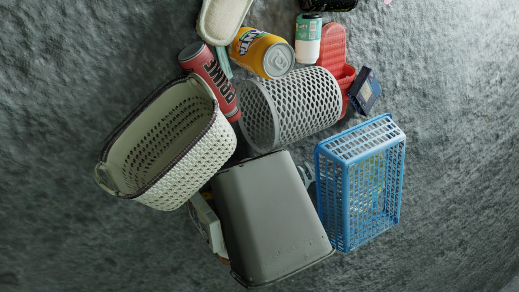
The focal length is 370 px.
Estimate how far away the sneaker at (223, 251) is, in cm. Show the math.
Edges: (245, 158), (222, 262)
True span across the line of sight ~ 26.0 cm
Apparent span = sqrt((245 - 222)**2 + (262 - 158)**2) = 107 px
Distance from the camera = focal length * true span / apparent span = 370 * 26.0 / 107 = 89.9 cm
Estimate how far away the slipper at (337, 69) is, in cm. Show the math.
Edges: (322, 25), (345, 113)
True span across the line of sight ~ 21.8 cm
Apparent span = sqrt((345 - 322)**2 + (113 - 25)**2) = 91 px
Distance from the camera = focal length * true span / apparent span = 370 * 21.8 / 91 = 88.6 cm
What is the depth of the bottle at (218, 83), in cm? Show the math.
Edges: (187, 45), (238, 119)
True span across the line of sight ~ 17.9 cm
Apparent span = sqrt((238 - 187)**2 + (119 - 45)**2) = 90 px
Distance from the camera = focal length * true span / apparent span = 370 * 17.9 / 90 = 73.6 cm
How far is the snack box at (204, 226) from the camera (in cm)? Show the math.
Edges: (191, 196), (224, 250)
True span across the line of sight ~ 13.7 cm
Apparent span = sqrt((224 - 191)**2 + (250 - 196)**2) = 63 px
Distance from the camera = focal length * true span / apparent span = 370 * 13.7 / 63 = 80.5 cm
